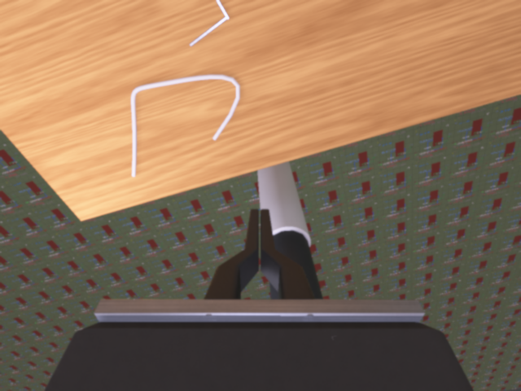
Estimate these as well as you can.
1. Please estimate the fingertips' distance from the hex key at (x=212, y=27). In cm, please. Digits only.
29.3
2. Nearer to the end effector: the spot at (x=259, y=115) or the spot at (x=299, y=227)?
spot at (x=259, y=115)
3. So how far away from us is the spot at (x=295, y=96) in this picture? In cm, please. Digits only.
39.3
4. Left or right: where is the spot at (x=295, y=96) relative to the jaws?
right
